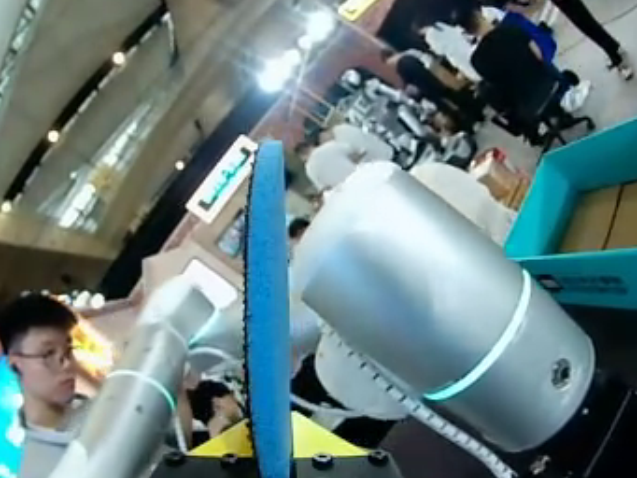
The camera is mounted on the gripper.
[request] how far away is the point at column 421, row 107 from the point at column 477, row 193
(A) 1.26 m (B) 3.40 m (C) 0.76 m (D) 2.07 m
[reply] (B) 3.40 m
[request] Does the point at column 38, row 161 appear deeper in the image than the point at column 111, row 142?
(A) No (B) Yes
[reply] (A) No
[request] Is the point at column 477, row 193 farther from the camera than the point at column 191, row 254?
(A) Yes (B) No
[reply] (B) No
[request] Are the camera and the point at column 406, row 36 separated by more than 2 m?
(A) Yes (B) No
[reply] (A) Yes
